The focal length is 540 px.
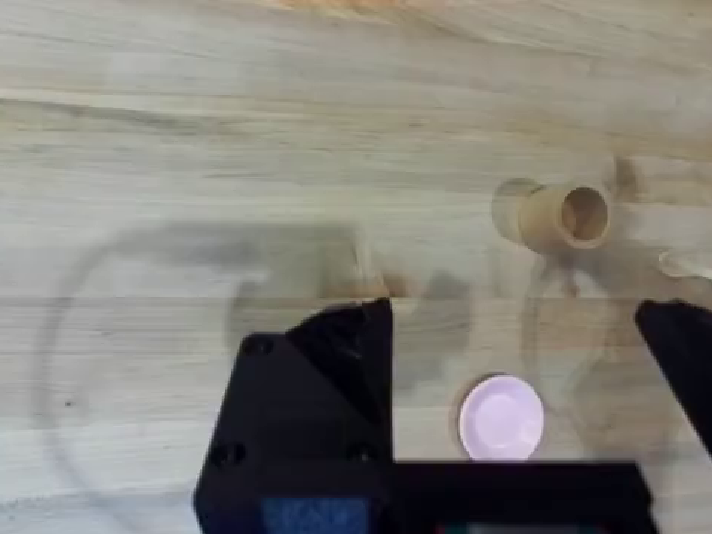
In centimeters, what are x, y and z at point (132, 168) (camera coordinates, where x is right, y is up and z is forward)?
(-16.4, 7.3, 41.2)

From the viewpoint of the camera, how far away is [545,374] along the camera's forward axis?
476mm

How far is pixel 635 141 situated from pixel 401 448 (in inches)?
14.25

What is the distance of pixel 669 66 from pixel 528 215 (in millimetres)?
229

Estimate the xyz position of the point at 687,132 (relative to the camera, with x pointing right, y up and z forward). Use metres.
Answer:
(0.330, 0.134, 0.517)

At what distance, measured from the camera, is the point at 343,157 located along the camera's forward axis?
1.460ft

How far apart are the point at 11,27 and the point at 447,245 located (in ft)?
1.178

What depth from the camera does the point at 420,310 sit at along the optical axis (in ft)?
1.490

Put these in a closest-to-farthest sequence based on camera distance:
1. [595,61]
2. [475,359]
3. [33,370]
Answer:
[33,370] → [475,359] → [595,61]

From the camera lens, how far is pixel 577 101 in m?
0.492

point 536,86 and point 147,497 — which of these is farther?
point 536,86

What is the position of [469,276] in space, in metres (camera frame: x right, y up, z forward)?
(0.099, -0.008, 0.464)

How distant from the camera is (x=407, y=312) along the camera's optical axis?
45.2 cm

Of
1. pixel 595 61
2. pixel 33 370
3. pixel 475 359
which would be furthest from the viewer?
pixel 595 61

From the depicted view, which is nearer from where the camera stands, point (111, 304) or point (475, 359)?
point (111, 304)

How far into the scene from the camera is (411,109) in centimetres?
45.8

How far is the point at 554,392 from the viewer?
1.568ft

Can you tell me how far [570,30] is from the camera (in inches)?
19.42

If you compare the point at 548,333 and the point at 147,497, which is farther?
the point at 548,333

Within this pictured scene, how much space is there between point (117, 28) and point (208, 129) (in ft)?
0.311

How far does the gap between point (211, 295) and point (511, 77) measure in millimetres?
320

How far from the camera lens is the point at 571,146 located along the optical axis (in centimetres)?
49.0

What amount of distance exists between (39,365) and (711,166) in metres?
0.618
